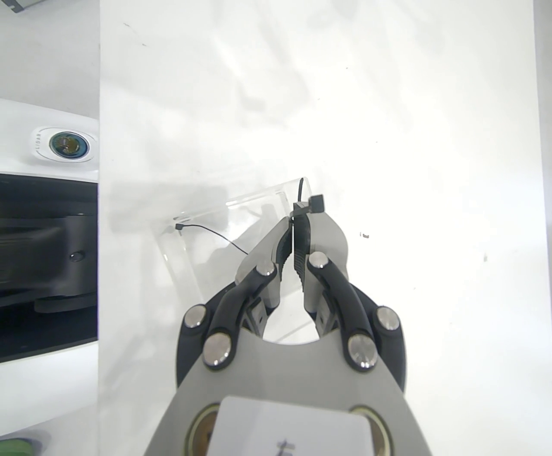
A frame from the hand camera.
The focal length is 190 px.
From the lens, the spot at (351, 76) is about 7.8 inches away.
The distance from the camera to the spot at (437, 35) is 9.7 inches.
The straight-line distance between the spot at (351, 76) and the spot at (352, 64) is 0.5 inches.
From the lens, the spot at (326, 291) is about 3.0 inches away.
